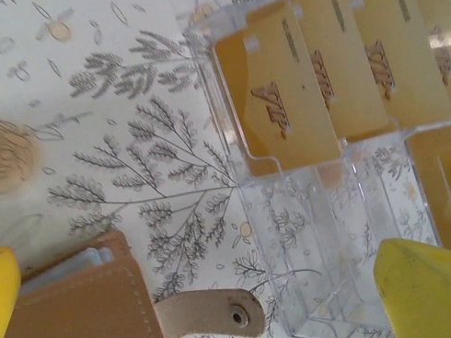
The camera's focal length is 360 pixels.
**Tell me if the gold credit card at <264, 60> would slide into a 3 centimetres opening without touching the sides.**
No.

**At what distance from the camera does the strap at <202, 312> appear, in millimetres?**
163 millimetres.

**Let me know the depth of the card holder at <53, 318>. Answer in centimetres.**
11 centimetres.

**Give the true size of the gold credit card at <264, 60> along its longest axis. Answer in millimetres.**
84 millimetres.

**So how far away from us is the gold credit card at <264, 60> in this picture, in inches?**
8 inches.

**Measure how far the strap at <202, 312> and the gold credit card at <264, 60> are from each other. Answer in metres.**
0.13 metres.

